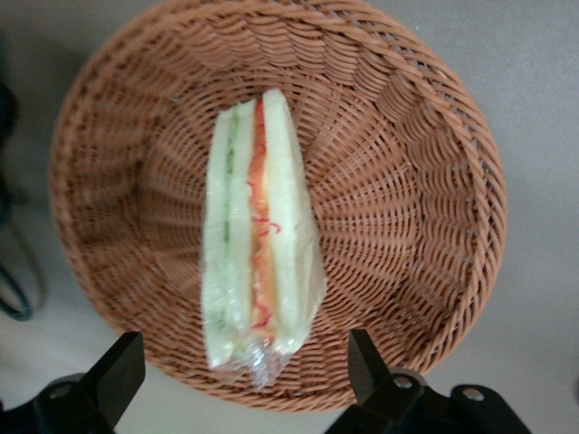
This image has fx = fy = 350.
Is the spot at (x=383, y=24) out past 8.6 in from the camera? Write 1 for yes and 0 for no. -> 0
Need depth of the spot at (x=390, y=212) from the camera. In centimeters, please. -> 24.4
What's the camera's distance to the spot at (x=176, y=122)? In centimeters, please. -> 24.5
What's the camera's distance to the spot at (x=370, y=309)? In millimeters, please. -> 281
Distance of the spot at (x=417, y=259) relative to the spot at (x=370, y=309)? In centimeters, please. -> 5.7
